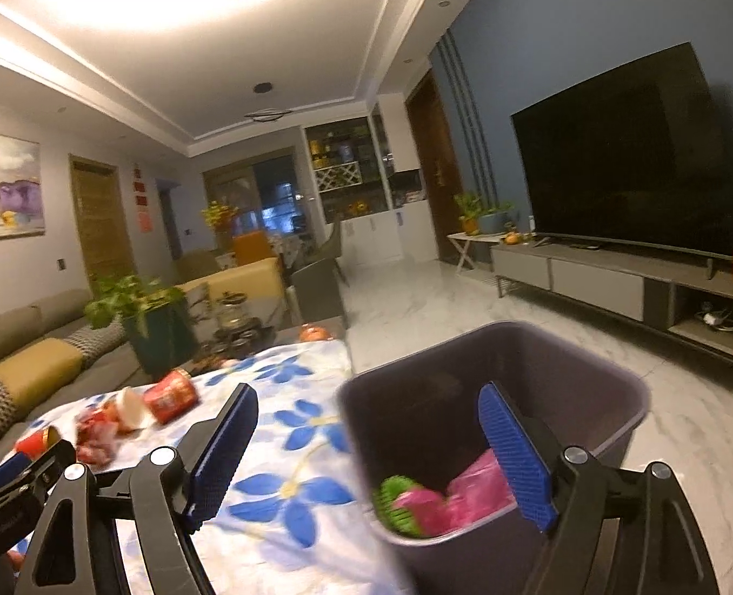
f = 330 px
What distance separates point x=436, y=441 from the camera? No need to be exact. It's 37 cm away.
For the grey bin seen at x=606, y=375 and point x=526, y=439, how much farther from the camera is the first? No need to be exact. I'd say 15 cm.
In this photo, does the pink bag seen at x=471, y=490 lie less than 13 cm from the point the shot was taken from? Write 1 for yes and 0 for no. 0
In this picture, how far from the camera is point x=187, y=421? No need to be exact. It's roughly 40 cm from the lens.
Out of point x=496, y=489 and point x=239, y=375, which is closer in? Point x=496, y=489 is closer.
